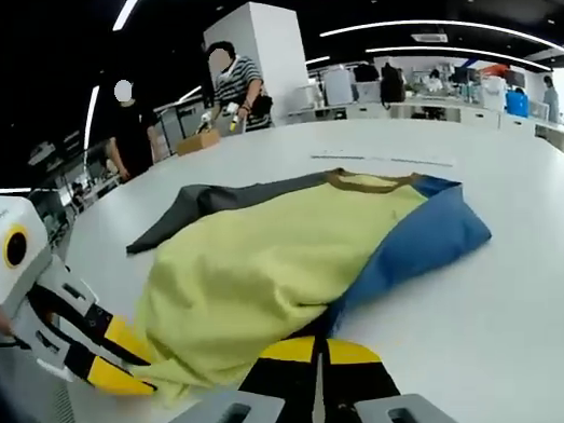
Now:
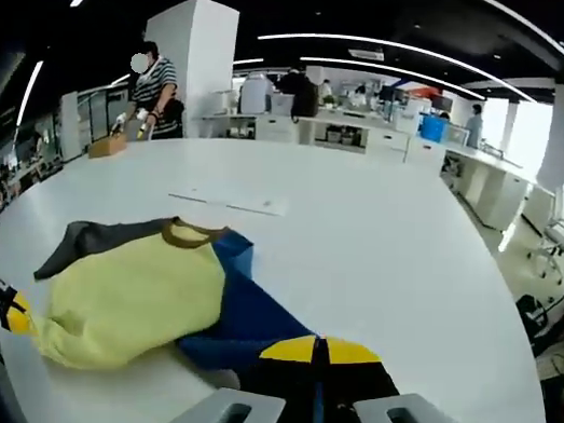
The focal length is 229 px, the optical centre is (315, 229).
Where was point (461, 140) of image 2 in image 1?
[542, 115]
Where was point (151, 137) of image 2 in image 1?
[245, 130]
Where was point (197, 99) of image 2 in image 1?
[279, 99]
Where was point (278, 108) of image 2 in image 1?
[366, 96]
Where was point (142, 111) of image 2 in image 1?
[232, 105]
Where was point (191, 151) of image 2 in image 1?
[304, 130]
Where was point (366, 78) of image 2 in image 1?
[435, 62]
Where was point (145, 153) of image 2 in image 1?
[244, 141]
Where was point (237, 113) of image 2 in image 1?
[325, 106]
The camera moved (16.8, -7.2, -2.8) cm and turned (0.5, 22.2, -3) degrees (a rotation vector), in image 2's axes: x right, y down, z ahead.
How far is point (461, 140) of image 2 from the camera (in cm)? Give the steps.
In image 1: (542, 115)
Lens distortion: too large to triangulate
Depth by eye ~ 251.2 cm
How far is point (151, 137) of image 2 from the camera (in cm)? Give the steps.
In image 1: (245, 130)
Lens distortion: too large to triangulate
Depth by eye ~ 118.1 cm
